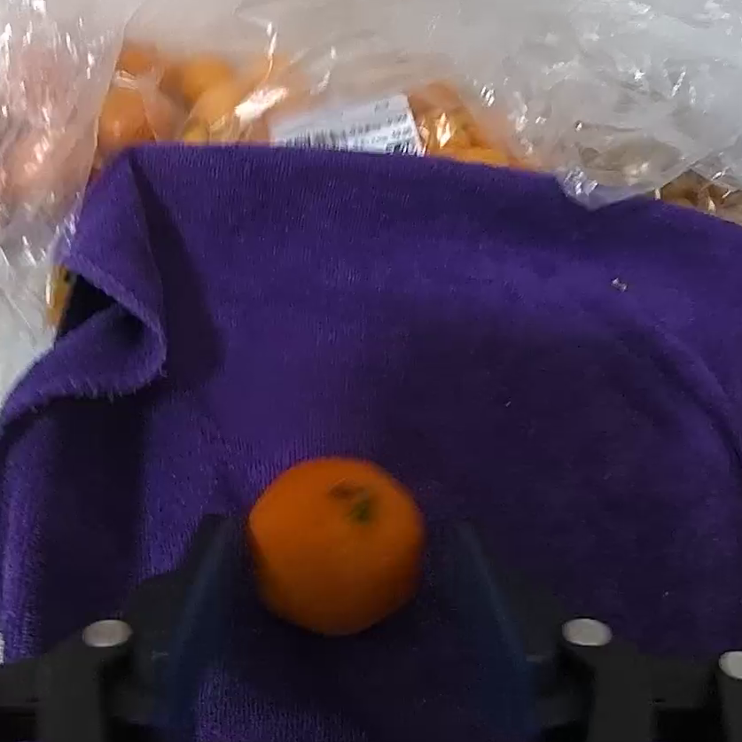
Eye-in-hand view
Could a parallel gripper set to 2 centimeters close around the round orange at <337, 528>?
Nope.
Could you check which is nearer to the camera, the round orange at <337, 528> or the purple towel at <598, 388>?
round orange
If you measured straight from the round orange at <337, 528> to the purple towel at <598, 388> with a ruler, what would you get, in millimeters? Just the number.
123
